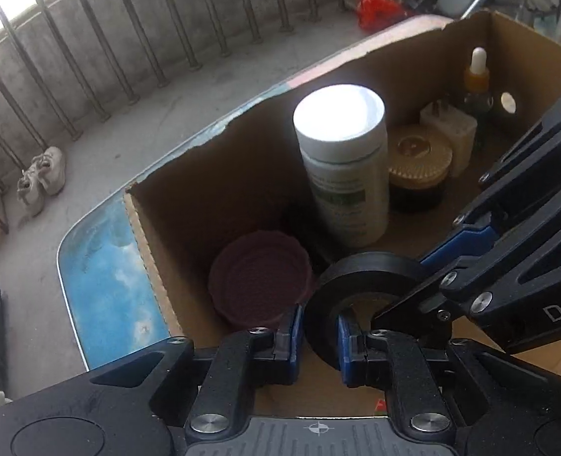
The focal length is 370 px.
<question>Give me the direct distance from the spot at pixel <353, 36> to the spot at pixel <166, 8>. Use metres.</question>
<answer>0.8 m.</answer>
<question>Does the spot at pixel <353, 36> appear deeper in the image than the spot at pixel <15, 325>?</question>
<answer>Yes.</answer>
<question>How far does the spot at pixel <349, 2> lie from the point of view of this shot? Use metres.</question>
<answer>1.4 m.</answer>
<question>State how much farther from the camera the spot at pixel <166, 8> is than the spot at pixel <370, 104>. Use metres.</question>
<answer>1.0 m.</answer>
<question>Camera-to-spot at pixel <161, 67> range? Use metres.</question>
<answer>1.4 m.</answer>
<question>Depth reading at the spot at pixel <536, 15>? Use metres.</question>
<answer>0.8 m.</answer>
